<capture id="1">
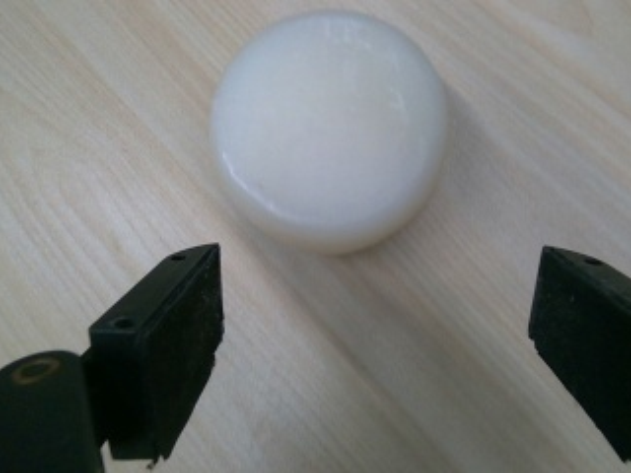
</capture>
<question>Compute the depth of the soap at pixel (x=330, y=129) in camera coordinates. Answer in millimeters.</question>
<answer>Approximately 107 mm.</answer>
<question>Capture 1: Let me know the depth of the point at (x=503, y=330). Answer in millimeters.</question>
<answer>Approximately 133 mm.</answer>
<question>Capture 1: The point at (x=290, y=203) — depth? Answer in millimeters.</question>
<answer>Approximately 108 mm.</answer>
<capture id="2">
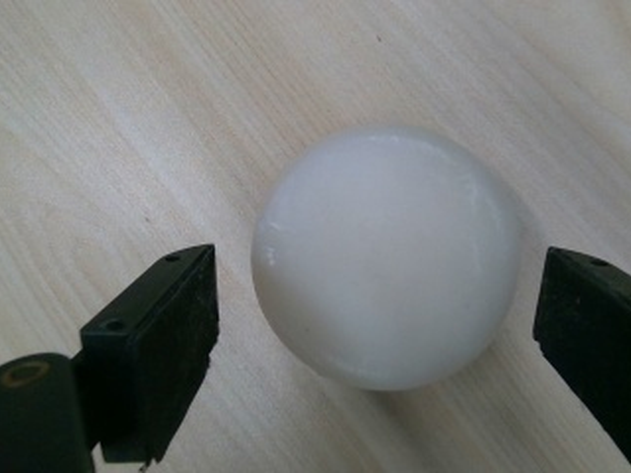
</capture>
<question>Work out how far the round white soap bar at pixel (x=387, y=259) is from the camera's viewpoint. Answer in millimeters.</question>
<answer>Approximately 96 mm.</answer>
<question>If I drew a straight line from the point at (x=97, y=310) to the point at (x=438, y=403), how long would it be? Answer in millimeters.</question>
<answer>Approximately 113 mm.</answer>
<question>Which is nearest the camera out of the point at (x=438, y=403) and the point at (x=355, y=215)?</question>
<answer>The point at (x=355, y=215).</answer>
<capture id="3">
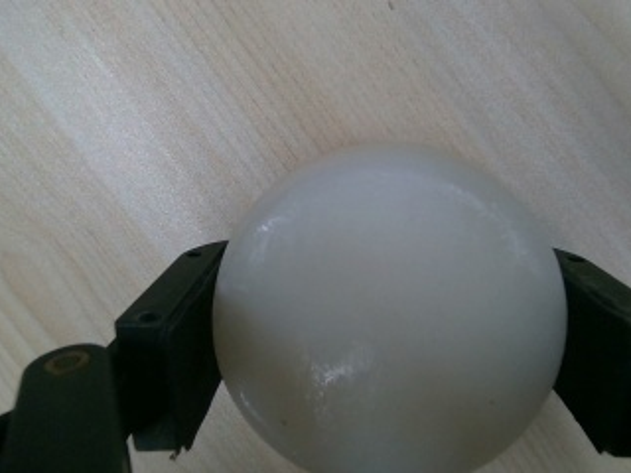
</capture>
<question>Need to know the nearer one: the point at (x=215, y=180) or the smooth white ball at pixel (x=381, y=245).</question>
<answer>The smooth white ball at pixel (x=381, y=245).</answer>
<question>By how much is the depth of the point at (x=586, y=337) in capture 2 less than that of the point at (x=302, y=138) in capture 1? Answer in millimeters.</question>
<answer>32 mm.</answer>
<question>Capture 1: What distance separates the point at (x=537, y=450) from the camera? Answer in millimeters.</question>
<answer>Approximately 129 mm.</answer>
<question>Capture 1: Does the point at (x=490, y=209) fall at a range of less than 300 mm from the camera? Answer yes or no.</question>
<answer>Yes.</answer>
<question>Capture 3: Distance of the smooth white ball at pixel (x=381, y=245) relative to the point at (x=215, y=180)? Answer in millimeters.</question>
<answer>Approximately 54 mm.</answer>
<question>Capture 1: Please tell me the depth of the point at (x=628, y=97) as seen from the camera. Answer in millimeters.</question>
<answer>Approximately 133 mm.</answer>
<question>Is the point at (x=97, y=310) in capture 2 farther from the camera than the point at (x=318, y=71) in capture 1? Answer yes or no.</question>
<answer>Yes.</answer>
